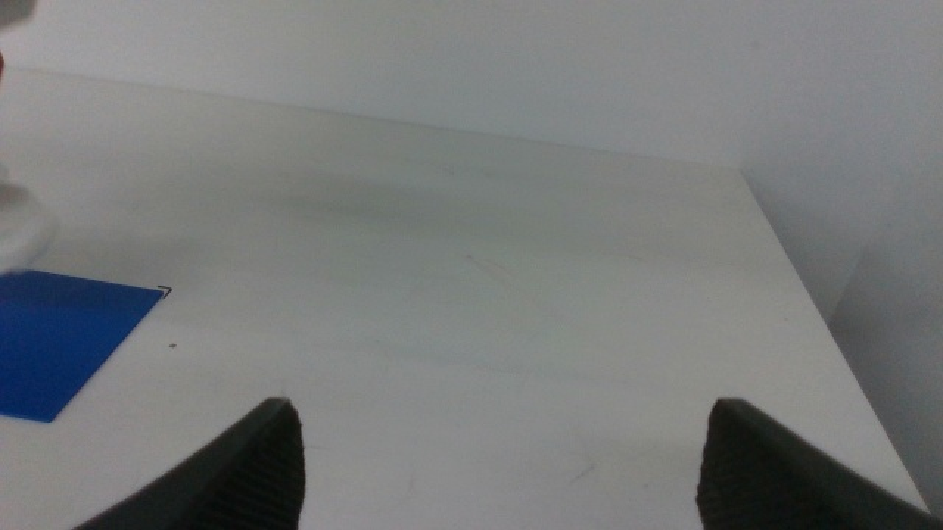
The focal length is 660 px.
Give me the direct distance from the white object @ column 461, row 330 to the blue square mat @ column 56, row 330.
8.2 inches

